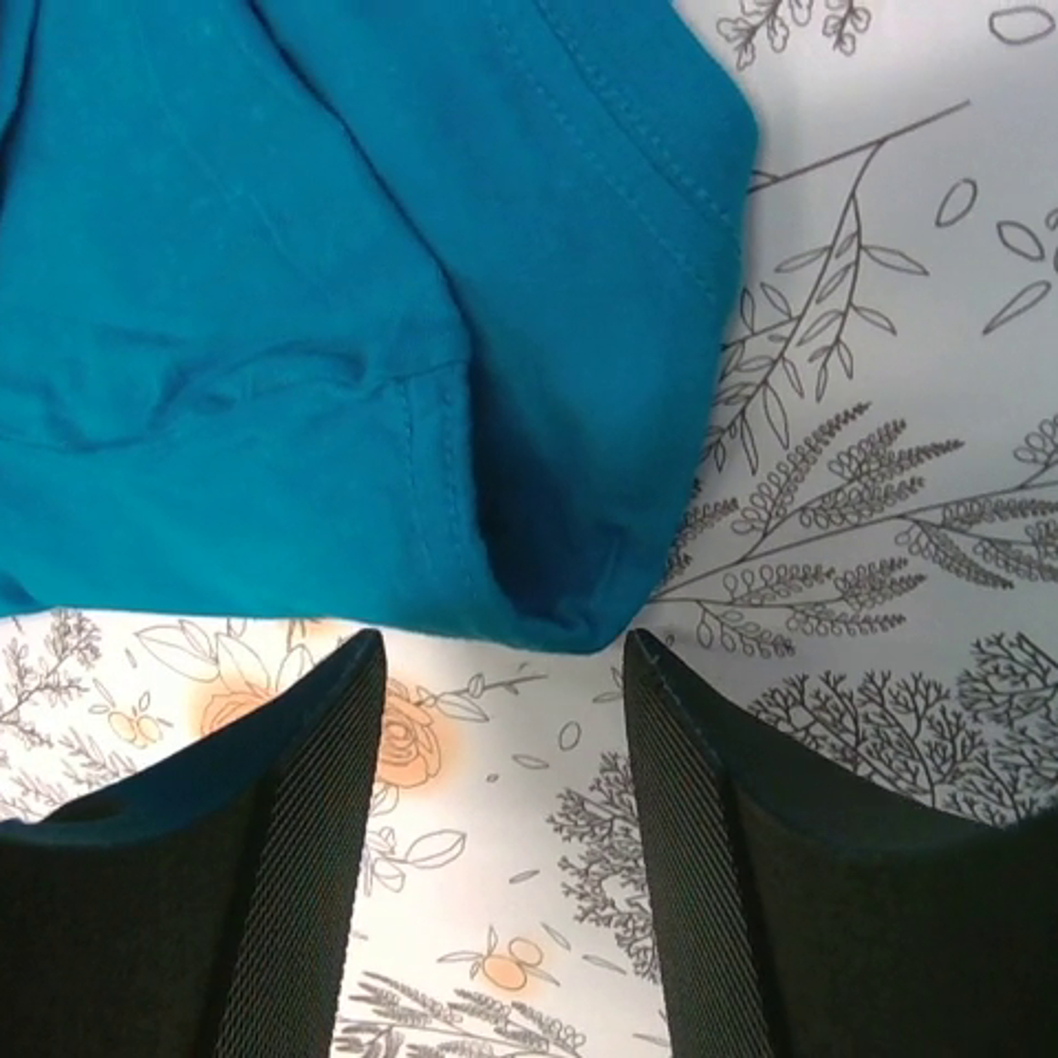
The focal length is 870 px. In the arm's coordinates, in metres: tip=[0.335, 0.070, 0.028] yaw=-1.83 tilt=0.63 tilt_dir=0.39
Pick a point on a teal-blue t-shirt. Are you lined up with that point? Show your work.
Teal-blue t-shirt: at (217, 307)
Going straight down, the gripper lands at: (501, 650)
Offset right in the picture ≈ -0.064 m
Offset up in the picture ≈ 0.052 m
Picture right, in the arm's axes = (cos(yaw), sin(yaw)) = (cos(-1.83), sin(-1.83)) = (-0.256, -0.967)
Picture up, in the arm's axes = (-sin(yaw), cos(yaw)) = (0.967, -0.256)
Move = offset right · picture right + offset up · picture up = -0.064 · (-0.256, -0.967) + 0.052 · (0.967, -0.256) = (0.067, 0.049) m
New position = tip + move = (0.335, 0.070) + (0.067, 0.049) = (0.402, 0.119) m
Length of the move = √(0.067² + 0.049²) = 0.083 m
Lined up (within 0.02 m)? 0.083 ≥ 0.02, so no
